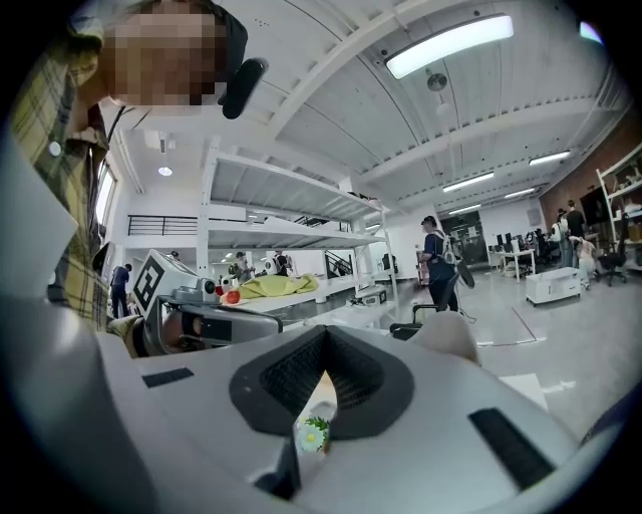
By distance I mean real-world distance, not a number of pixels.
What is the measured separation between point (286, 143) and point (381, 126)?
4.569 feet

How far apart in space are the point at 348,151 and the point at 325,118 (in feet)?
2.58

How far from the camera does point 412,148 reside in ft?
7.07

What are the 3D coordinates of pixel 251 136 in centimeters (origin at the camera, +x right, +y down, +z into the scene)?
(-86.8, -141.2, 146.0)

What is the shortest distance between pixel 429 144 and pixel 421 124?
404 mm

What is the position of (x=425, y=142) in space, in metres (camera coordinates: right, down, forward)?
(1.759, -1.912, 1.966)

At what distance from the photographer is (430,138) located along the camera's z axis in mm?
1857

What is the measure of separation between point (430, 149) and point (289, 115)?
7.342 ft

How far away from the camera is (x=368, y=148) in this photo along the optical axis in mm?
2222

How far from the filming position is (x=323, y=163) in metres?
2.20

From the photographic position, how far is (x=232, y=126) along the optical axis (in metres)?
1.27

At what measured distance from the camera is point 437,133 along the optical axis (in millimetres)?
1721

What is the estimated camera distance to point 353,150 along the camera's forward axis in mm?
2263

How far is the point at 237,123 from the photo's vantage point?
1273 millimetres

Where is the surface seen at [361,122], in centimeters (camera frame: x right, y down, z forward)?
(53.2, -181.5, 170.1)

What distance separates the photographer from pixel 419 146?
2019mm
